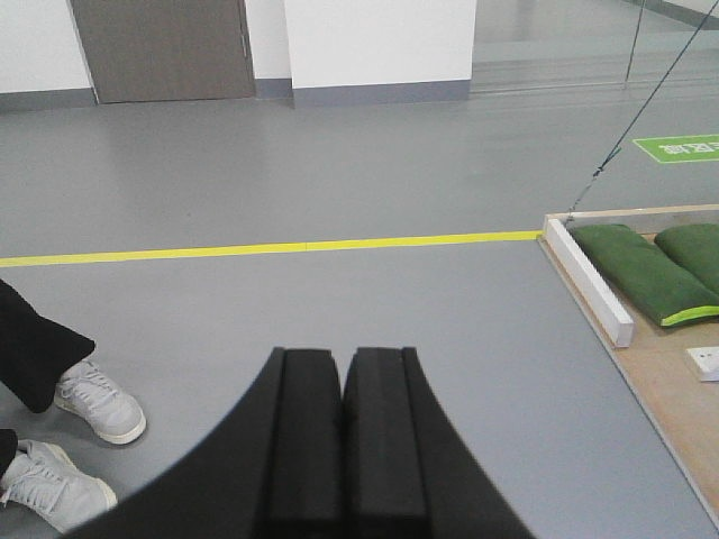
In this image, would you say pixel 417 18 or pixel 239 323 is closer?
pixel 239 323

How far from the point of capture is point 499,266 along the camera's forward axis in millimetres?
1650

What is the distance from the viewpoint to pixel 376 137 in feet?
8.480

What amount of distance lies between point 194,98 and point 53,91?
79.5 cm

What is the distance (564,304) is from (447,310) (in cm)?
31.1

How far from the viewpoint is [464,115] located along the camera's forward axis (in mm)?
2764

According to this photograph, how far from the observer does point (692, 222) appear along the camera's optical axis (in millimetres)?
1686

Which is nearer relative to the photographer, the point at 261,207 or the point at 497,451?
the point at 497,451

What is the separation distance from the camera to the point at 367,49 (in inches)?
111.64

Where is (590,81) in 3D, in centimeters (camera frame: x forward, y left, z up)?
(304.8, -134.7, 90.1)

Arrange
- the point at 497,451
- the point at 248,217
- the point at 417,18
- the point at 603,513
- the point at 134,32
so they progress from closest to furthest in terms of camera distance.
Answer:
the point at 603,513
the point at 497,451
the point at 248,217
the point at 417,18
the point at 134,32

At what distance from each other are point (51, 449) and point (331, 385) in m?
1.169

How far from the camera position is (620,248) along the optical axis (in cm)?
152.3

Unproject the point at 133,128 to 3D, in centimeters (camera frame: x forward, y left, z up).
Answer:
(286.9, 108.6, 60.4)

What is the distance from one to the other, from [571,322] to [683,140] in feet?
4.675

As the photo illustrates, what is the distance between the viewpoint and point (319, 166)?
234.7 centimetres

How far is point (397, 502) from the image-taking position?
0.266ft

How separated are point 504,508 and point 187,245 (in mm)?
1863

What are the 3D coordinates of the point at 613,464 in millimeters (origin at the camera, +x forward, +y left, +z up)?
(1072, -519, -421)

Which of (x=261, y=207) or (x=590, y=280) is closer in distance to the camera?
(x=590, y=280)

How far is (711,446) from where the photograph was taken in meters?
1.074

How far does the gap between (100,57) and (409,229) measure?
7.286ft

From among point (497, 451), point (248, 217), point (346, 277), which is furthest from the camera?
point (248, 217)
